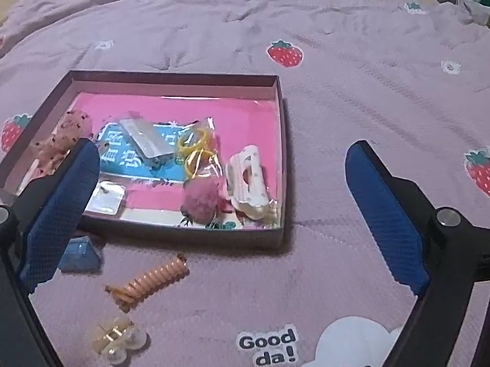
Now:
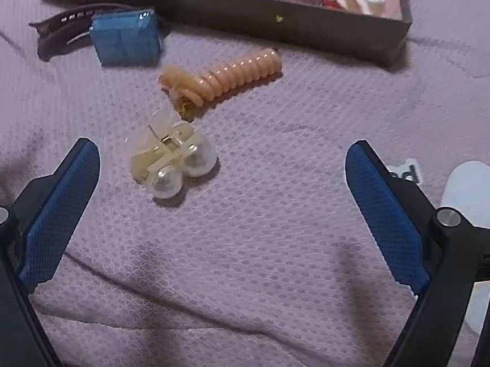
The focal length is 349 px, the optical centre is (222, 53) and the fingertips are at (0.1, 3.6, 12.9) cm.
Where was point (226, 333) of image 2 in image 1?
out of view
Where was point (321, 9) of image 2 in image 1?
[212, 228]
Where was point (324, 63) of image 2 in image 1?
[221, 259]
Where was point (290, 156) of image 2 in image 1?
[197, 332]
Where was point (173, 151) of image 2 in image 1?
[116, 339]
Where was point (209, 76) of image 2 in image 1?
[135, 283]
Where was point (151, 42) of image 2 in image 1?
[91, 260]
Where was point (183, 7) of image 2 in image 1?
[111, 228]
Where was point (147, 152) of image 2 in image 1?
[100, 339]
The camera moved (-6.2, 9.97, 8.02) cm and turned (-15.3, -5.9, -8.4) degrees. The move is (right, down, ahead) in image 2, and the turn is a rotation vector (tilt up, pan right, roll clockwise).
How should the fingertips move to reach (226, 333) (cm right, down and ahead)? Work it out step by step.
Match in image 1: out of view, so can't triangulate
Estimated depth ≈ 13.1 cm
Right of the camera ≈ 0.2 cm
Down from the camera ≈ 13.9 cm
From the fingertips = (right, down, depth) − fingertips = (0.2, 13.9, 13.1) − (0.1, 3.6, 12.9) = (0.1, 10.3, 0.2) cm
Is that point where the fingertips would close? no
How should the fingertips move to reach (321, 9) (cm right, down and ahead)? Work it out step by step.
Match in image 1: (212, 228)
Lens distortion: too large to triangulate
Estimated depth ≈ 21.3 cm
Right of the camera ≈ 6.2 cm
Down from the camera ≈ -2.8 cm
From the fingertips = (right, down, depth) − fingertips = (6.2, -2.8, 21.3) − (0.1, 3.6, 12.9) = (6.1, -6.4, 8.4) cm
Is that point where the fingertips would close? no
